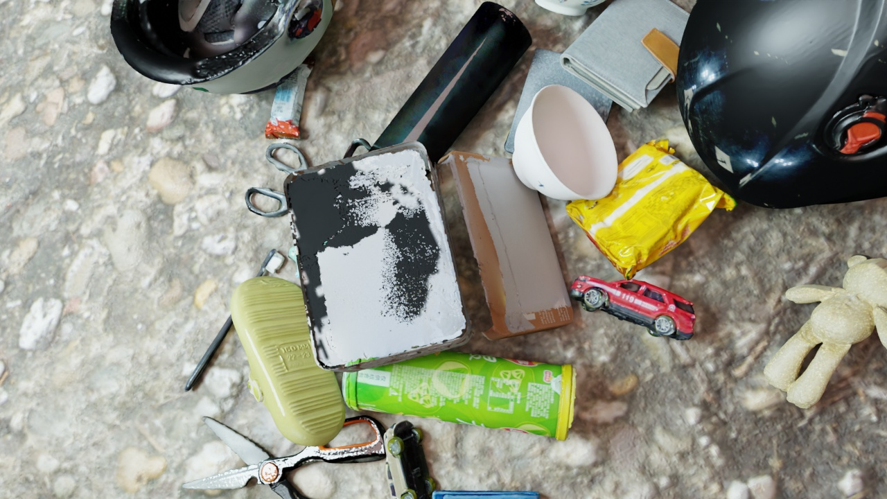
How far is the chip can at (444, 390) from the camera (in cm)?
61.6
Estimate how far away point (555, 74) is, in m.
0.67
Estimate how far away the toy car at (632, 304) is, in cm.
61.4
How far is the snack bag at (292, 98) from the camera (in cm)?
72.1
